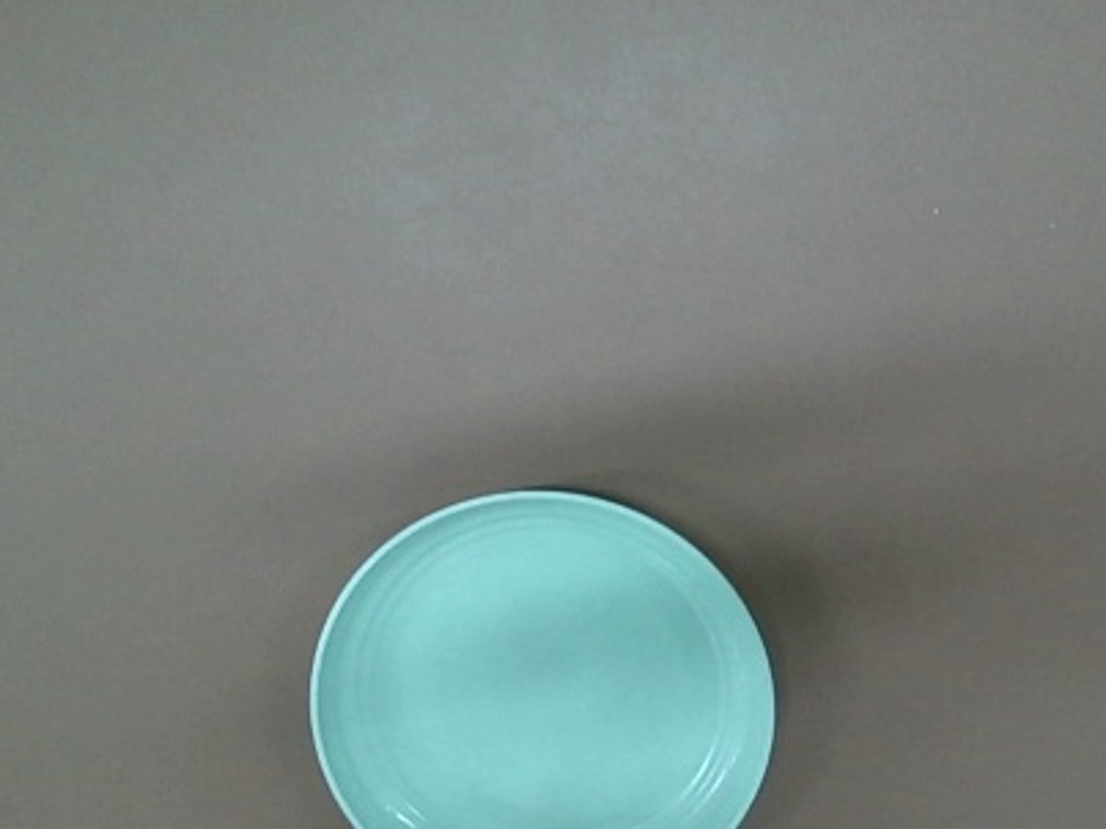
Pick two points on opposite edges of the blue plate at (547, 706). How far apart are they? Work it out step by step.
Real span ≈ 19.6 cm
Edge pixels: (311, 705), (772, 705)
Span in the image = 772 − 311 = 461 px
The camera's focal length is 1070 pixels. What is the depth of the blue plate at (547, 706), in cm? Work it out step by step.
Distance from the camera = focal length × real span ÷ span in the image = 1070 × 19.6 ÷ 461 = 45.5 cm
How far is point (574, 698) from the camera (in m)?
0.473
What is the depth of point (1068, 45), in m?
0.417
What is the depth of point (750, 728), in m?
0.462
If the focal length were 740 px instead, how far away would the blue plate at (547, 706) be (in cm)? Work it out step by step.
Distance from the camera = focal length × real span ÷ span in the image = 740 × 19.6 ÷ 461 = 31.5 cm
